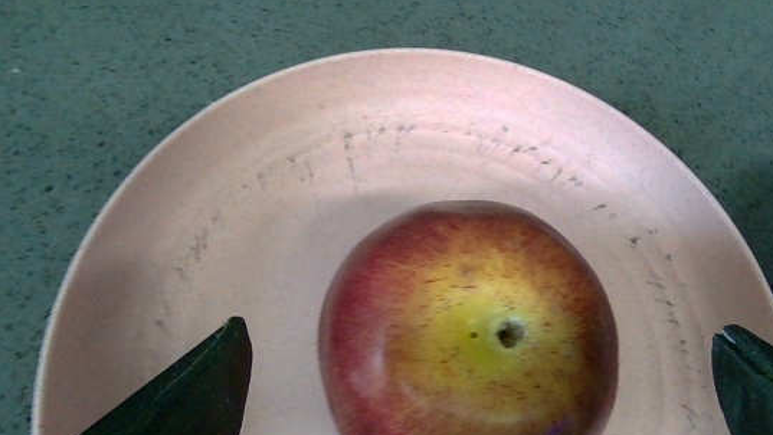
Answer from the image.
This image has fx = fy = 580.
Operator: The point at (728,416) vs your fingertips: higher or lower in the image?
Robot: In the image, the point at (728,416) appears lower than the fingertips.
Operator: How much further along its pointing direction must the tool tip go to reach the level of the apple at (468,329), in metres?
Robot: 0.019m ahead.
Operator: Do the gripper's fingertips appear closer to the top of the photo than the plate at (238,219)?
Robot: No.
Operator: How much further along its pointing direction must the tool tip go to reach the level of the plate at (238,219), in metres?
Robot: 0.100m ahead.
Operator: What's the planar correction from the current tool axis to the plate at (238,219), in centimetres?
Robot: The alignment correction needed for the plate at (238,219) in the gripper's own frame is 7.5cm to the left and 3.2cm down.
